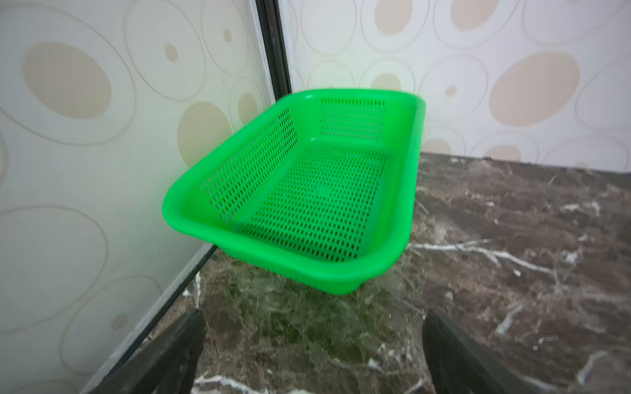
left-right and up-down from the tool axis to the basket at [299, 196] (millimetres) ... 19 left; 75 down
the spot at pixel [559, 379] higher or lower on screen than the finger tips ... lower
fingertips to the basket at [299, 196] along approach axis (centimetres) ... 26.7
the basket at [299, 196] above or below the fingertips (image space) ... above
